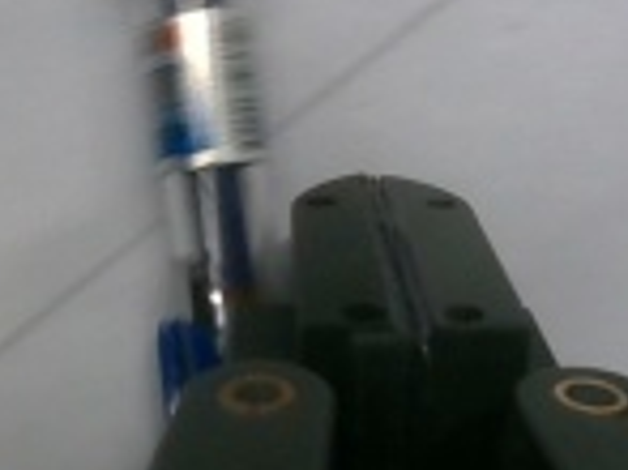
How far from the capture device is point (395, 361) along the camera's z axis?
77mm

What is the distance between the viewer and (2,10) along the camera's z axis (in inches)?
4.00

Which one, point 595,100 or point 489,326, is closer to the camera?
point 489,326

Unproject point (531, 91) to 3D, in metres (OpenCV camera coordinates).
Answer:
(0.025, -0.016, 0.111)

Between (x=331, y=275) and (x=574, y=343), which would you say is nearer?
(x=331, y=275)

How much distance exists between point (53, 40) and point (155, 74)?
1.2cm

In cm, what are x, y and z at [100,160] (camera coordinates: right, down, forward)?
(-2.3, -0.8, 10.3)

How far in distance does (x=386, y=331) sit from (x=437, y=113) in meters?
0.039

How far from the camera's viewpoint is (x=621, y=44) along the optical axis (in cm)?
11.3

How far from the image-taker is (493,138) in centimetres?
11.0

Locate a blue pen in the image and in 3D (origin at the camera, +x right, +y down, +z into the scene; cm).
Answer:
[190,10], at (-1.3, -2.3, 10.0)

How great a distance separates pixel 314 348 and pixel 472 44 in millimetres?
47

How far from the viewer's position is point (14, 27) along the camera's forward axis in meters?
0.102

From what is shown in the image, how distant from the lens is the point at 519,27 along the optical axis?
0.111 m

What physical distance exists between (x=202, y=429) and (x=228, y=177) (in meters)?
0.036

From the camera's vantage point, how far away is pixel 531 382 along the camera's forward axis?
0.078m

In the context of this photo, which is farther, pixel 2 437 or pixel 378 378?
pixel 2 437

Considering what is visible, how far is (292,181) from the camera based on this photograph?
10.6 centimetres
